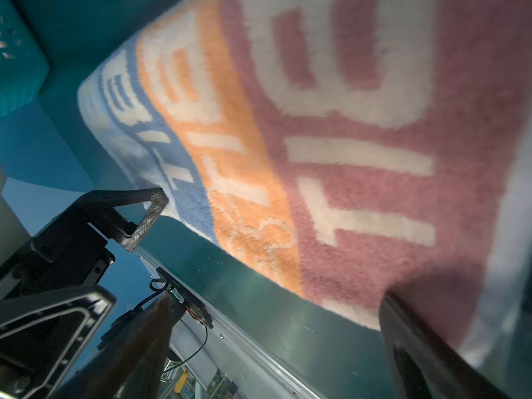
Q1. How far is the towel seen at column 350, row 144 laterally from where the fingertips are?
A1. 0.025 meters to the right.

